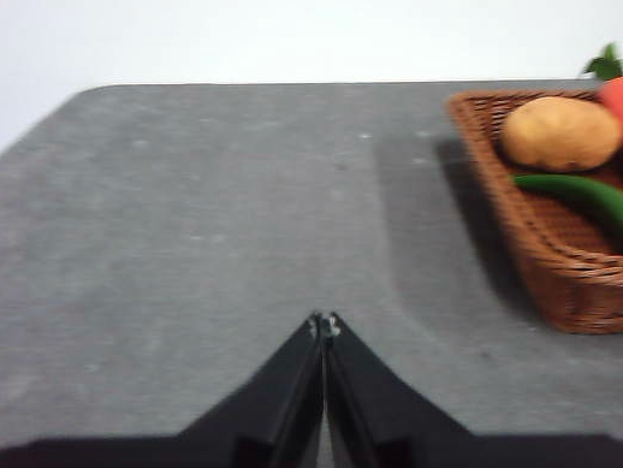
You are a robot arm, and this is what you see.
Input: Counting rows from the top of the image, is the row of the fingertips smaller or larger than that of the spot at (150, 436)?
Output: Smaller
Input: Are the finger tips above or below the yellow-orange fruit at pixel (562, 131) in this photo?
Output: Below
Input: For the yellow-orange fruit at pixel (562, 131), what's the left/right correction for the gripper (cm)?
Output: Right by 19.2 cm
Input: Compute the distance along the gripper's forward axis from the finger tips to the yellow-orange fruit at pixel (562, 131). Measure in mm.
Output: 326 mm
